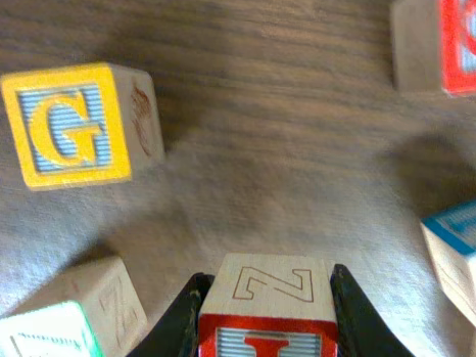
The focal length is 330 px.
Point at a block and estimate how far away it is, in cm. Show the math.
Location: (81, 107)
Edge pixels: (75, 66), (90, 183)
Size in pixels = sqrt((90 - 75)**2 + (183 - 66)**2) = 118 px
Physical size ~ 3.1 cm
Distance = focal length * physical size / size in pixels = 330 * 3.1 / 118 = 8.7 cm
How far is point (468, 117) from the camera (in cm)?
11.8
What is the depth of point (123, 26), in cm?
11.4
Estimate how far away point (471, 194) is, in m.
0.123
